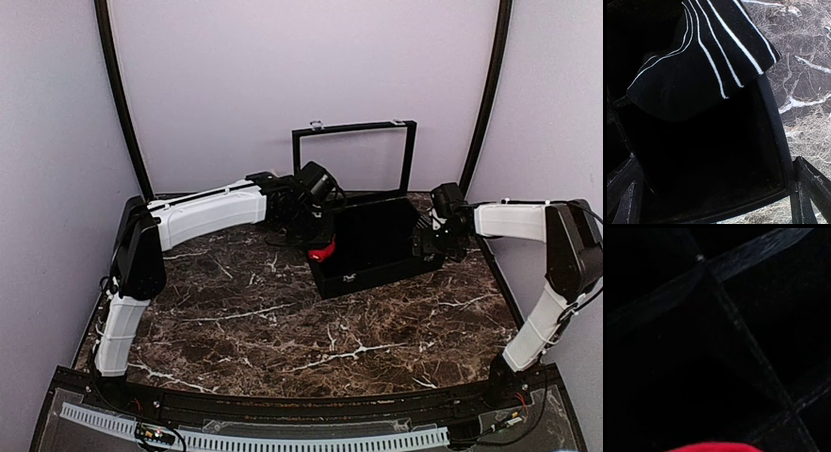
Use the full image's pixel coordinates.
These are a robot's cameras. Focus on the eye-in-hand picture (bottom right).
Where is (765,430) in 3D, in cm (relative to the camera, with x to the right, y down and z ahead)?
(2.0, 4.0, 16.3)

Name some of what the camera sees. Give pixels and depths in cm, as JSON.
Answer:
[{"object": "box", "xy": [608, 386], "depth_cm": 19.1}]

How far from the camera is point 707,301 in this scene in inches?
6.79

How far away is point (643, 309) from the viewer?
163mm

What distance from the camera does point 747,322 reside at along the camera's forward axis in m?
0.216

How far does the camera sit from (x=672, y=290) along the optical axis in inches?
6.49

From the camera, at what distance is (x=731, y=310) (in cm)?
16.4

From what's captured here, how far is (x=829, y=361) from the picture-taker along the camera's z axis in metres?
0.193

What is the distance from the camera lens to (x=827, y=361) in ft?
0.638

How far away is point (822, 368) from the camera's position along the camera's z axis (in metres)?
0.189

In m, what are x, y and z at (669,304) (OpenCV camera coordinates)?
(-0.024, -0.017, 0.180)
